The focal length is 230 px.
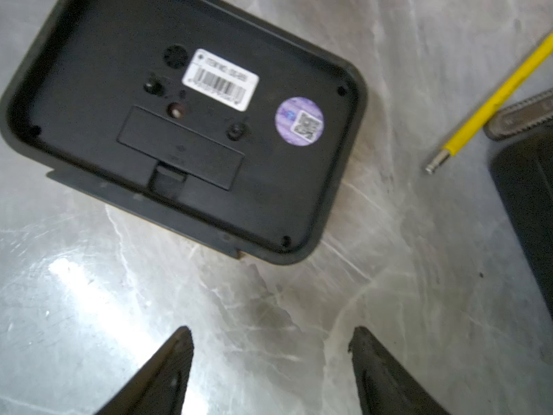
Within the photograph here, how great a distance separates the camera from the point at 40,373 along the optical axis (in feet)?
0.40

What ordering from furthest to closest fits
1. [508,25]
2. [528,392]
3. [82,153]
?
[508,25]
[528,392]
[82,153]

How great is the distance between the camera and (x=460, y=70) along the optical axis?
0.561 ft

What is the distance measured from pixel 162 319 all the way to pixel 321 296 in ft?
0.31

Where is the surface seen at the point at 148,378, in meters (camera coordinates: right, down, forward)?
(-0.037, 0.045, 0.066)

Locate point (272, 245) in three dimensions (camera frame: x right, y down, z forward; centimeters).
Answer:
(-0.2, 1.6, 10.6)

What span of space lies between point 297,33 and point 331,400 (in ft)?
0.71

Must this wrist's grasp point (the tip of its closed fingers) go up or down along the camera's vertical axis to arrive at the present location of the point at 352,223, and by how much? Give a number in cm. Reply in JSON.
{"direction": "up", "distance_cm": 4.1}

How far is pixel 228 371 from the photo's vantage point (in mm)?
133

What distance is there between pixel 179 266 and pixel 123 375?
6.1cm

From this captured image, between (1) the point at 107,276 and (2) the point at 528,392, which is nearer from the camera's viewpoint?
(1) the point at 107,276

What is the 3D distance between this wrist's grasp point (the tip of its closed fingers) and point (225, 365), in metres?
0.06

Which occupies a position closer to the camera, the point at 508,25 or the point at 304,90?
the point at 304,90

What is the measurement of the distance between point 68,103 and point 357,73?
135 millimetres

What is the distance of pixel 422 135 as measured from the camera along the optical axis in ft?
0.53

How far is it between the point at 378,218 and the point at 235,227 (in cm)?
9.7

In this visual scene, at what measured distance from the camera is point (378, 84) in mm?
162

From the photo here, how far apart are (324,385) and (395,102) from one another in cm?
17.5

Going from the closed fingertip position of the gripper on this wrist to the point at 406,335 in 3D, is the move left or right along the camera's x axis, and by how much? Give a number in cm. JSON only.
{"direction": "right", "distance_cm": 8.2}

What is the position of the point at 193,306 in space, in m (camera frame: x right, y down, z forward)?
(-0.048, 0.053, 0.134)

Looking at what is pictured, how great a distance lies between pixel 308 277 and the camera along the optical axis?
0.14m

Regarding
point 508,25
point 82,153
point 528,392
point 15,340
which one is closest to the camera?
point 82,153

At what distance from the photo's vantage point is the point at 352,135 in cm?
11.4

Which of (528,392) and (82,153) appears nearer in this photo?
(82,153)

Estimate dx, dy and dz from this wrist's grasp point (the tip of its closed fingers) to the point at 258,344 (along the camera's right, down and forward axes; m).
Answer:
(-0.009, 0.024, 0.041)

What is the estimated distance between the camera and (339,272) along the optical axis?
0.15 meters

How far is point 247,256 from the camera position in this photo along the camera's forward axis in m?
0.14
